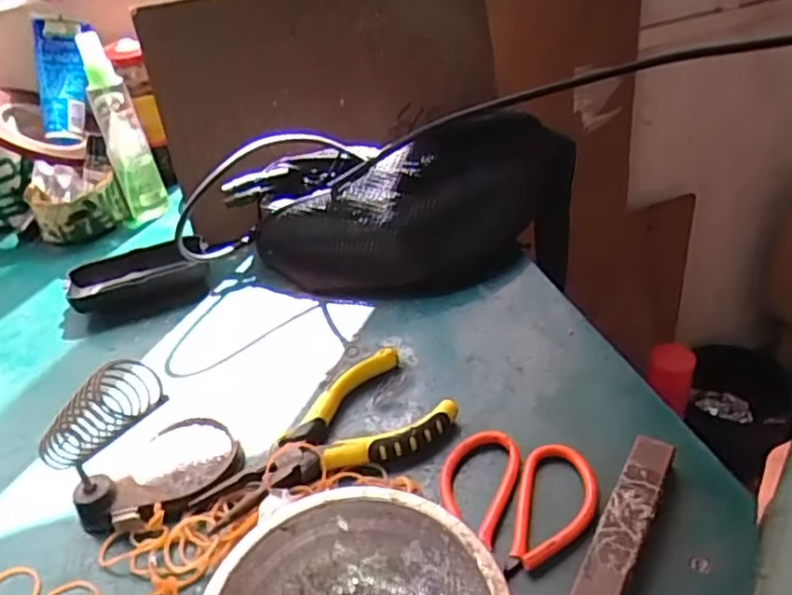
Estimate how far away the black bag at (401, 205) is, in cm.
53.0
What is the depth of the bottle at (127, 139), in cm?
61.6
